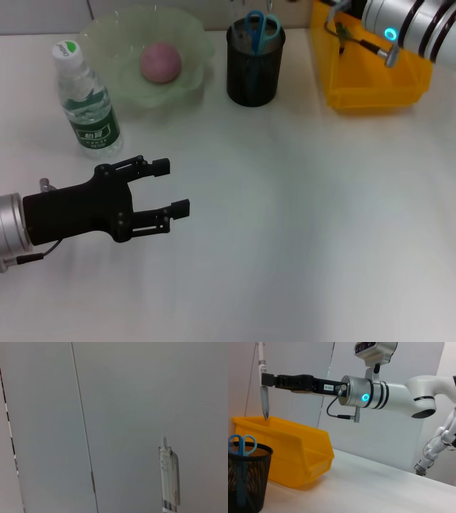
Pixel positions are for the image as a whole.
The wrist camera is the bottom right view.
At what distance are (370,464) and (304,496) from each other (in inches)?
14.69

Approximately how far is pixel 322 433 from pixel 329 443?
31mm

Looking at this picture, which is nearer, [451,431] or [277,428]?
[277,428]

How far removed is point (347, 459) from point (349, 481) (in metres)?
0.194

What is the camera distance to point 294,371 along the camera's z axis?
0.673 metres

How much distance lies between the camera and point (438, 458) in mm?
2361

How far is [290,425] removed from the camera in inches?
23.62

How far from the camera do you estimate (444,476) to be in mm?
2358

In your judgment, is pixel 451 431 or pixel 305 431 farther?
pixel 451 431

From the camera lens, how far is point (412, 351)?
2.541ft

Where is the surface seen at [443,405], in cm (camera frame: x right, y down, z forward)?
(110.0, -24.6, 231.7)

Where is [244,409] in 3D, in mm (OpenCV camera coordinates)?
(-232, -47, 532)

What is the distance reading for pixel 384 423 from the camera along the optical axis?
0.829 meters

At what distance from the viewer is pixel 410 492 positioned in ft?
1.999

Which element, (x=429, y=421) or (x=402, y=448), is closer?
(x=402, y=448)

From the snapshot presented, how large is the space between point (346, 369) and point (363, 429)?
245 mm

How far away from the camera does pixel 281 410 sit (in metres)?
0.668
